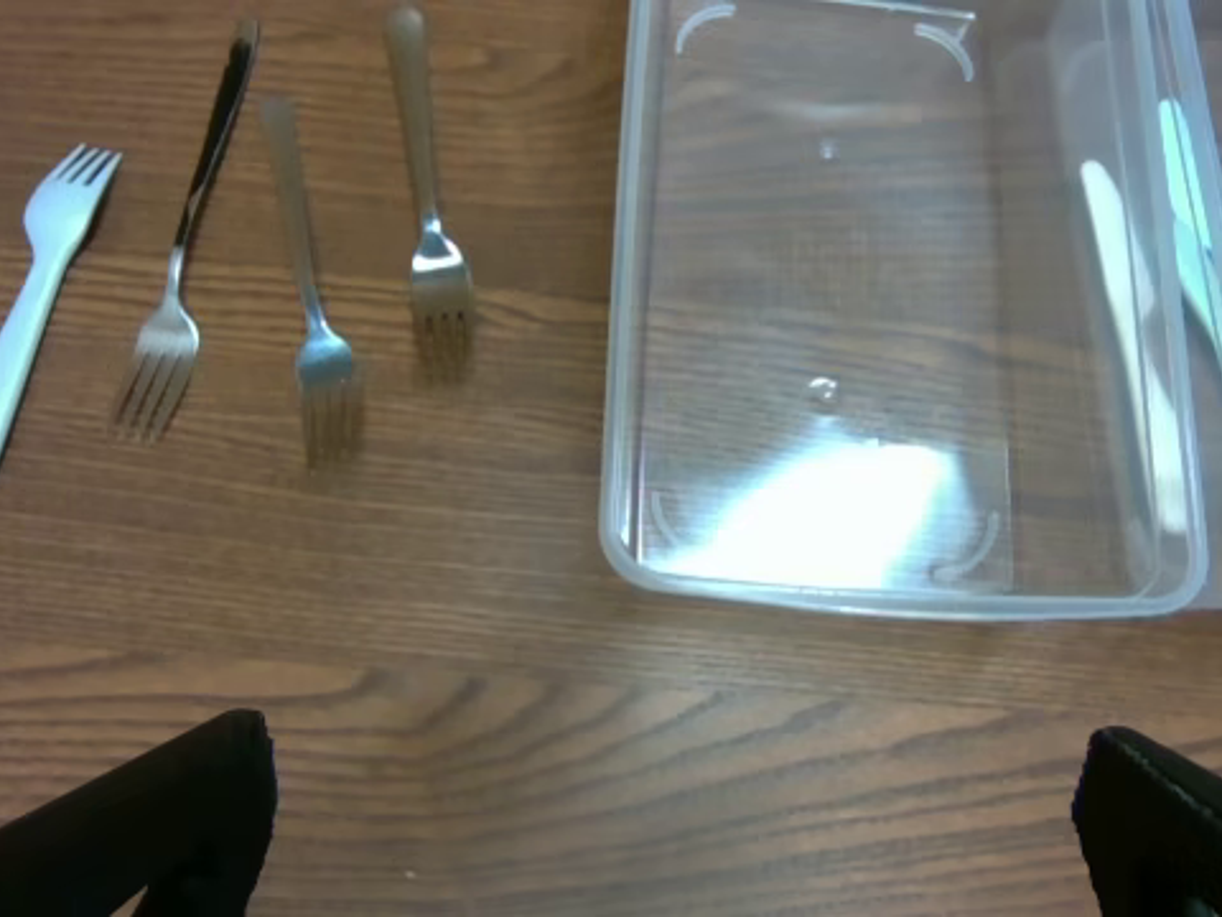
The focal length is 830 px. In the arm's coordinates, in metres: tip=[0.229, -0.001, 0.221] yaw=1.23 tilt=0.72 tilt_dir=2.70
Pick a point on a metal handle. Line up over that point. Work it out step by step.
Metal handle: pixel (413, 80)
Spot straight below the gripper: (620, 703)
Gap right in the picture ≈ -0.103 m
Gap up in the picture ≈ 0.272 m
Picture right, in the arm's axes = (cos(yaw), sin(yaw)) = (cos(1.23), sin(1.23)) = (0.334, 0.942)
Picture up, in the arm's axes = (-sin(yaw), cos(yaw)) = (-0.942, 0.334)
Move = gap right * picture right + gap up * picture up = -0.103 * (0.334, 0.942) + 0.272 * (-0.942, 0.334) = (-0.291, -0.006) m
Target = tip + move = (0.229, -0.001) + (-0.291, -0.006) = (-0.062, -0.007) m
Distance to move = sqrt((-0.291)^2 + (-0.006)^2) = 0.291 m
Lined up already (within 0.02 m)? 0.291 >= 0.02, so no
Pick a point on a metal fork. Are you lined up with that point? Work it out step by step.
Metal fork: pixel (329, 380)
Spot straight below the gripper: (620, 703)
Gap right in the picture ≈ -0.123 m
Gap up in the picture ≈ 0.125 m
Picture right, in the arm's axes = (cos(yaw), sin(yaw)) = (cos(1.23), sin(1.23)) = (0.334, 0.942)
Picture up, in the arm's axes = (-sin(yaw), cos(yaw)) = (-0.942, 0.334)
Move = gap right * picture right + gap up * picture up = -0.123 * (0.334, 0.942) + 0.125 * (-0.942, 0.334) = (-0.159, -0.074) m
Target = tip + move = (0.229, -0.001) + (-0.159, -0.074) = (0.070, -0.075) m
Distance to move = sqrt((-0.159)^2 + (-0.074)^2) = 0.175 m
Lined up (within 0.02 m)? 0.175 >= 0.02, so no
